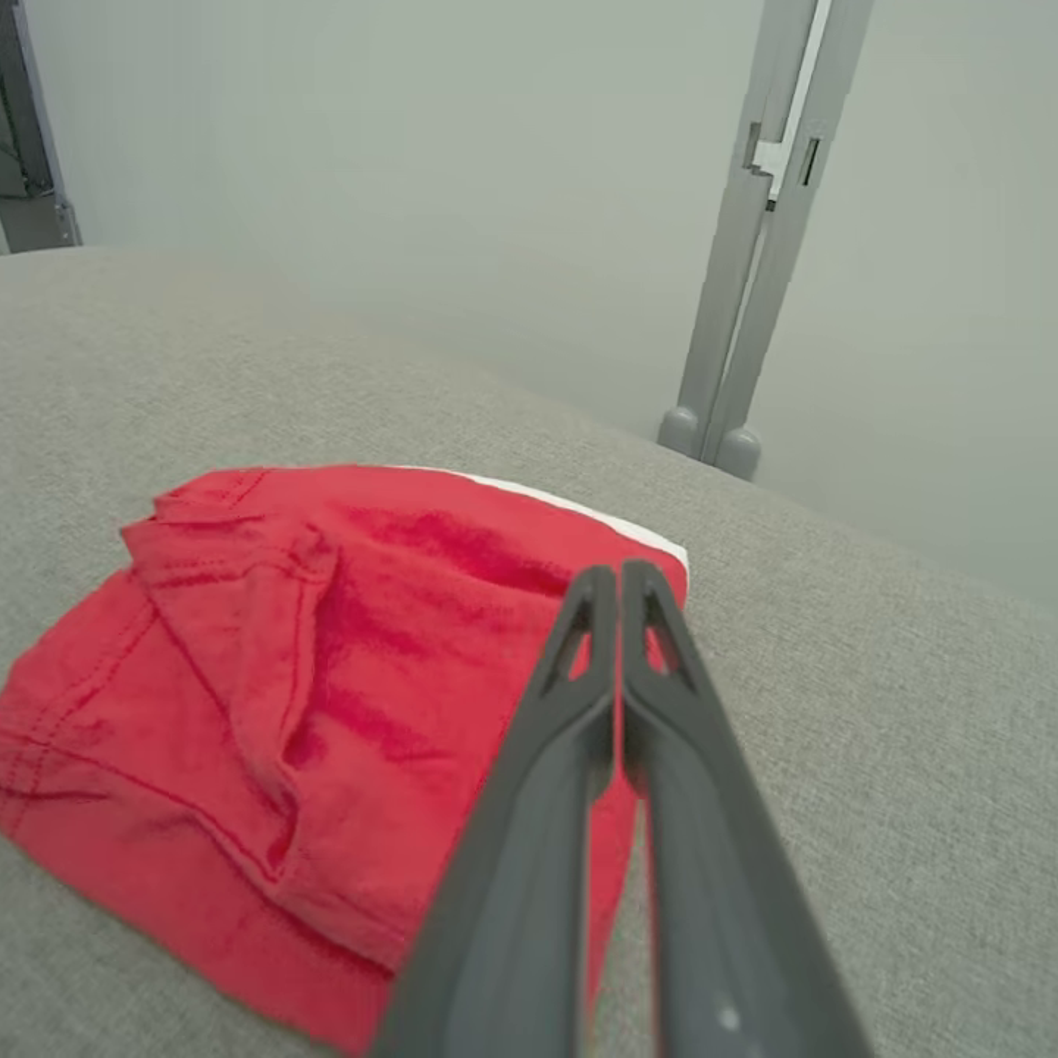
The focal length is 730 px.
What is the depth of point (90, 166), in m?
1.02
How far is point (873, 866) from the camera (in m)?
0.21
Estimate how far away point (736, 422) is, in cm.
72.2
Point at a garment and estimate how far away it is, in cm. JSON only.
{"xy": [235, 744], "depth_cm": 17.8}
